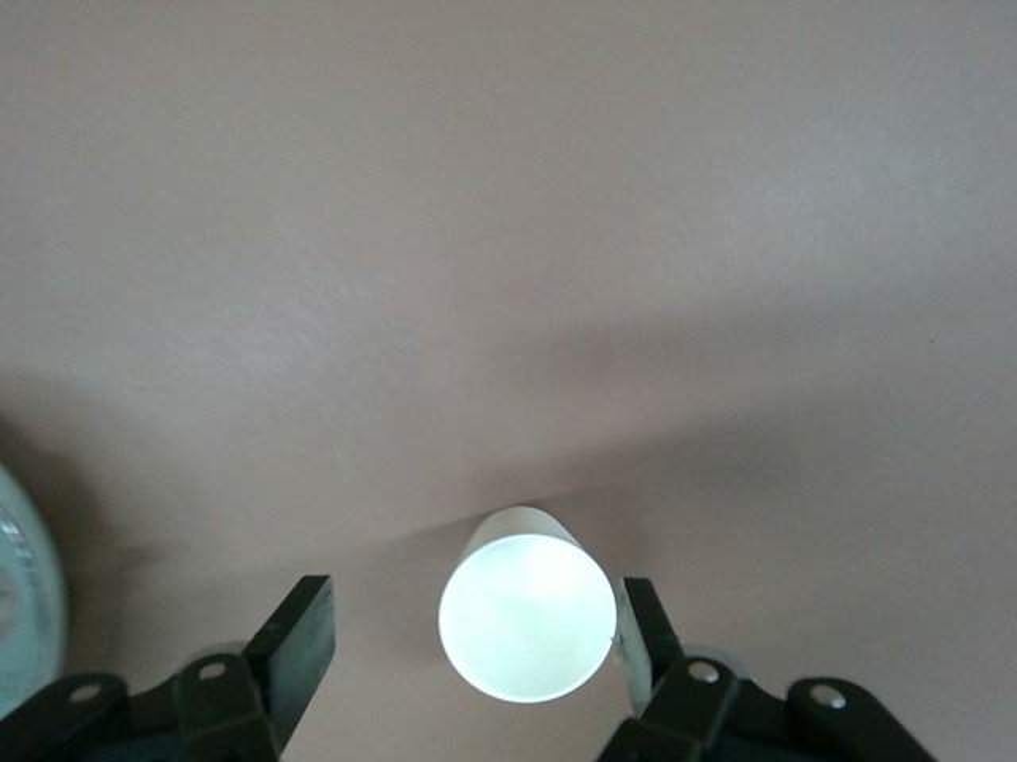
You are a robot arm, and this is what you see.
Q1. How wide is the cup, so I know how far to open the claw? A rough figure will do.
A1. 8 cm

